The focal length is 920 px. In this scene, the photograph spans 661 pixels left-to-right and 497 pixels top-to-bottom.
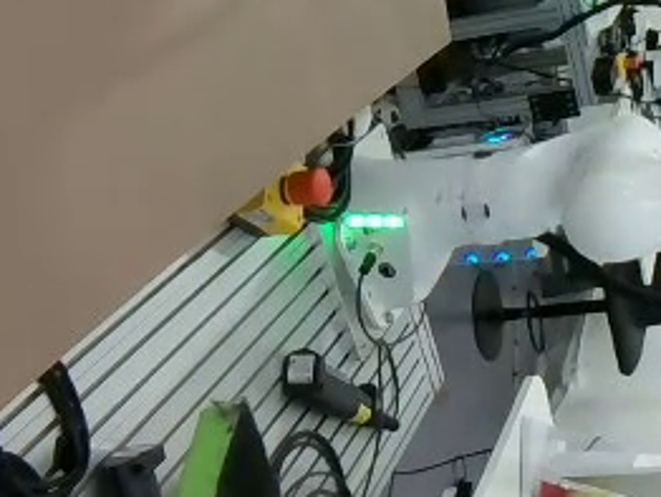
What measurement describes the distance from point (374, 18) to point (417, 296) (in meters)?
0.364

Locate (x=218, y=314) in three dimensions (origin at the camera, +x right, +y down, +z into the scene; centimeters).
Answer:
(-11.3, 6.6, 91.1)

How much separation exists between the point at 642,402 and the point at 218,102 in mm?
3572

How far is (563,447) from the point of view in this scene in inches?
57.05

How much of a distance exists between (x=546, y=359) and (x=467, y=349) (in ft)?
2.460

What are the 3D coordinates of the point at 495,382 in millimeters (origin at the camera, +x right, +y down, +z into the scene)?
(664, 555, 3688)

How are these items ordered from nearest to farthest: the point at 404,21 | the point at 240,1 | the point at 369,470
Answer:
the point at 240,1, the point at 404,21, the point at 369,470

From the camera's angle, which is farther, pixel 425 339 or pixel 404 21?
pixel 425 339

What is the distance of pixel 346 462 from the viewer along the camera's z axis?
1.102 metres

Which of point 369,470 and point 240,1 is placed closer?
point 240,1

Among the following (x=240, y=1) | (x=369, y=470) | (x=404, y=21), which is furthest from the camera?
(x=369, y=470)

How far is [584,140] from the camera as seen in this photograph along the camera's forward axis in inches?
38.94

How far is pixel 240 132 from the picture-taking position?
0.750 meters

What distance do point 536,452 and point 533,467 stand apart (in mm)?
26

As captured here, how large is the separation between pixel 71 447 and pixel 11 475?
87 mm

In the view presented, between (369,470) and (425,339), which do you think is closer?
(369,470)

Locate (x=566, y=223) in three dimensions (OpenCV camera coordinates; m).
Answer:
(0.261, -0.026, 0.992)

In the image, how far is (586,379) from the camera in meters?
4.154

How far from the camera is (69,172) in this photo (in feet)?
1.881

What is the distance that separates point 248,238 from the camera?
0.965m

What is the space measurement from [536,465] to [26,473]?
92.7cm

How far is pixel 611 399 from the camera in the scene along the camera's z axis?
397.1cm

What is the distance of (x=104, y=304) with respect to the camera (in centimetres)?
59.3
